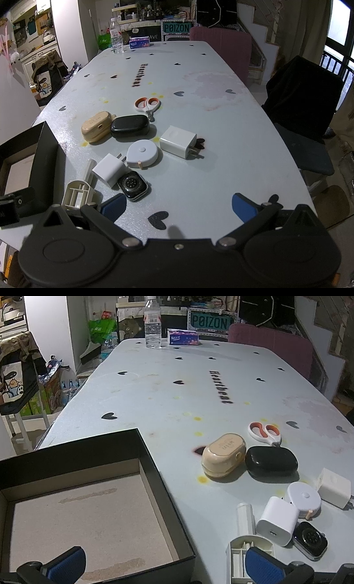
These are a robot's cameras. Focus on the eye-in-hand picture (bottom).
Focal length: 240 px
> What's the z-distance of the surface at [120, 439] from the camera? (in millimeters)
281
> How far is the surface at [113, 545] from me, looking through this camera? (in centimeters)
22.2
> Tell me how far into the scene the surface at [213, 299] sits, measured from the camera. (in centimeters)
193.4
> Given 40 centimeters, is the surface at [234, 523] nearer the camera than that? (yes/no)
Yes
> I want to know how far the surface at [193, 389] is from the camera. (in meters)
0.562
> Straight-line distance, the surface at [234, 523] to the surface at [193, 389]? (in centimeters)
37.1
